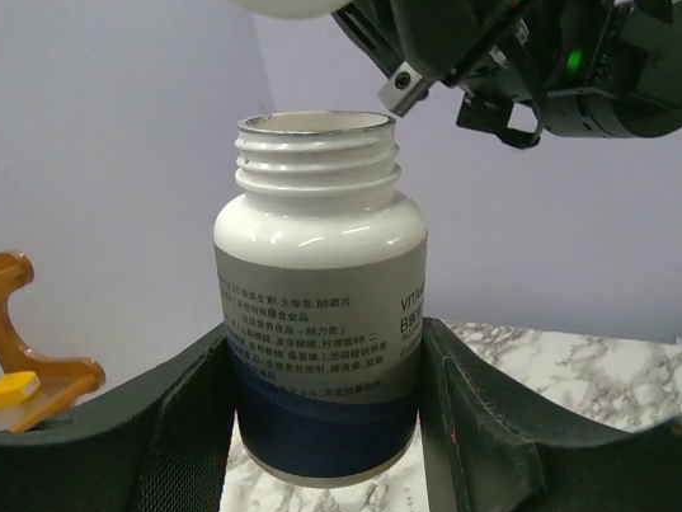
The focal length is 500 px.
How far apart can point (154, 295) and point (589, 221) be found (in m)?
0.670

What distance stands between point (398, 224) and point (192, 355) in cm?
5.5

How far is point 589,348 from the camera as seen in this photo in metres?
0.681

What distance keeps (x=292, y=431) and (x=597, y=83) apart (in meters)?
0.204

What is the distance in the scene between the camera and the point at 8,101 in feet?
2.045

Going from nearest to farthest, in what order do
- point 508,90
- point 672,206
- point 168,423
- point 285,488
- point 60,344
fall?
1. point 168,423
2. point 508,90
3. point 285,488
4. point 672,206
5. point 60,344

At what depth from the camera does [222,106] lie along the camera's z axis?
88.9 cm

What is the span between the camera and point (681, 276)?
66.0 cm

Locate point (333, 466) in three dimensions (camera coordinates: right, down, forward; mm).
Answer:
(-2, 50, 116)

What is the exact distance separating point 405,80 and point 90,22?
2.296 ft

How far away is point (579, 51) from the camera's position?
0.748ft

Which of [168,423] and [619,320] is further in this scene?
[619,320]

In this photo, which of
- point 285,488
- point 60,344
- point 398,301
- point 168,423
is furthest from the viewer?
point 60,344

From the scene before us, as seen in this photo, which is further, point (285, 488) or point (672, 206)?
point (672, 206)

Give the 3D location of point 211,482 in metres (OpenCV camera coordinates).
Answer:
(-0.029, 0.051, 0.111)

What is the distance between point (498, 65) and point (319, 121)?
0.137 metres

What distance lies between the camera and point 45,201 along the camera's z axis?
66.0 centimetres

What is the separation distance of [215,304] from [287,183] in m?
0.818

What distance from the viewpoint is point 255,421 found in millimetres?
120

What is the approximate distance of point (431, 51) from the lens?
14.3 centimetres

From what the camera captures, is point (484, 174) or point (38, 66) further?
point (484, 174)

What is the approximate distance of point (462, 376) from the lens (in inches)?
3.80

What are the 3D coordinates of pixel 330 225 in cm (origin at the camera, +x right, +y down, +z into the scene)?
(-0.2, -0.6, 10.3)
